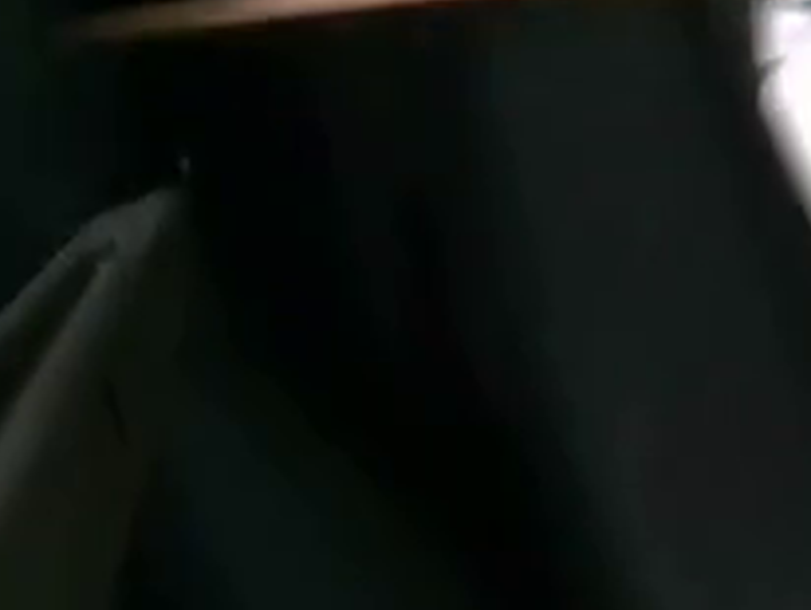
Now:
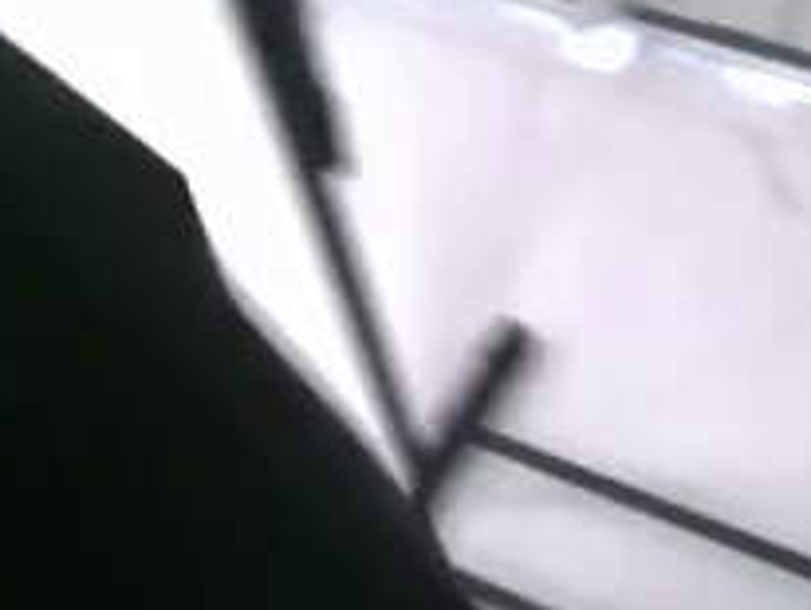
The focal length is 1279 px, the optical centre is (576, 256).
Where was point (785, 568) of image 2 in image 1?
out of view
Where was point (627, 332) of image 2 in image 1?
out of view
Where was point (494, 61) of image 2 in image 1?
out of view
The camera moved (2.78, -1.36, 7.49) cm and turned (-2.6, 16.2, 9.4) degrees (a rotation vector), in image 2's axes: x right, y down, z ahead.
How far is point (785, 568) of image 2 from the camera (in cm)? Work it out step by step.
Match in image 1: out of view, so can't triangulate
Estimated depth ≈ 116.8 cm
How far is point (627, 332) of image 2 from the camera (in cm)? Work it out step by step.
Match in image 1: out of view, so can't triangulate
Estimated depth ≈ 134.9 cm
